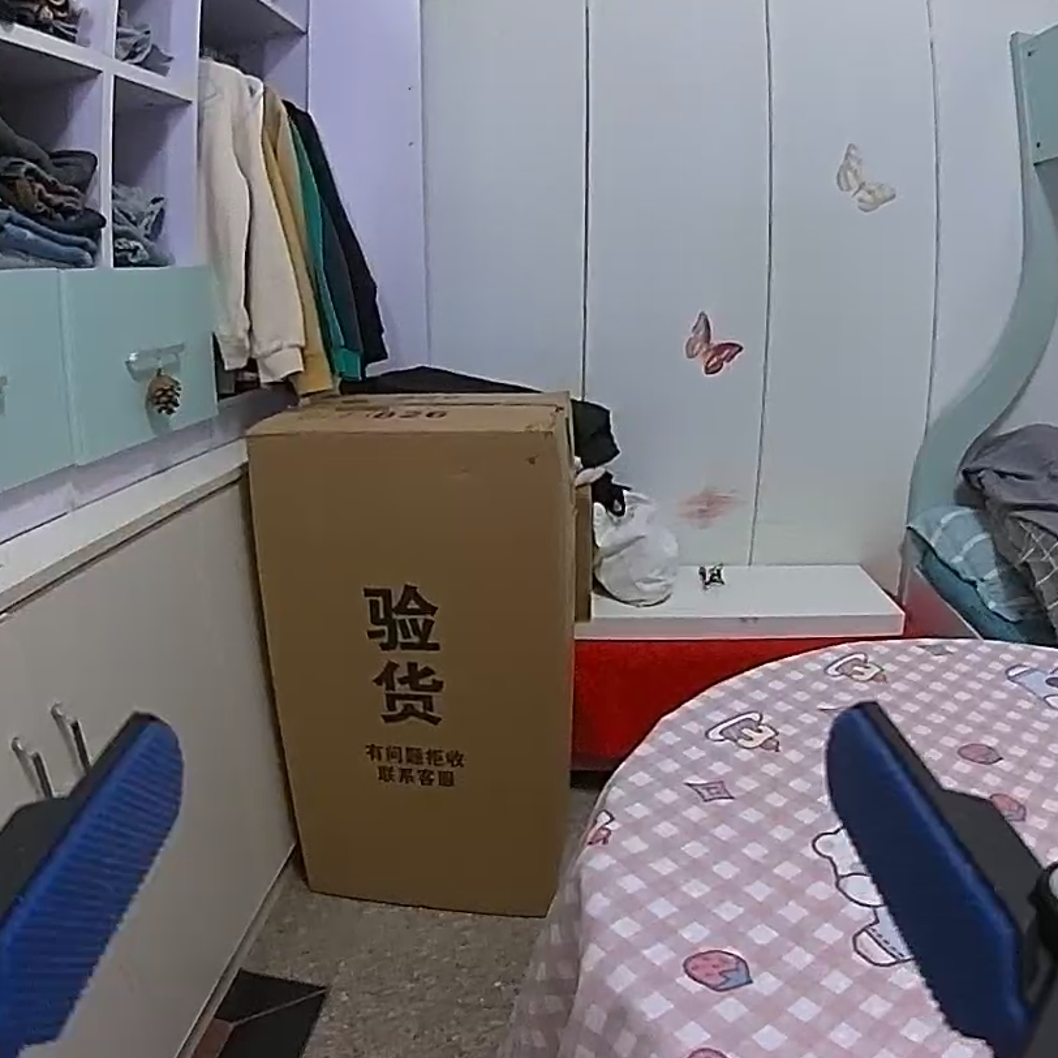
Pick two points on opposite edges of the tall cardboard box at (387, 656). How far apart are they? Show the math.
True size ≈ 44.9 cm
Endpoints: (270, 658), (571, 654)
Size in pixels = √((571 − 270)² + (658 − 654)²) = 301 px
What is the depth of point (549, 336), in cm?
170.7
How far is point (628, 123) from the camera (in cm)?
157.2
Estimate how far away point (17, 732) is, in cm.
62.8
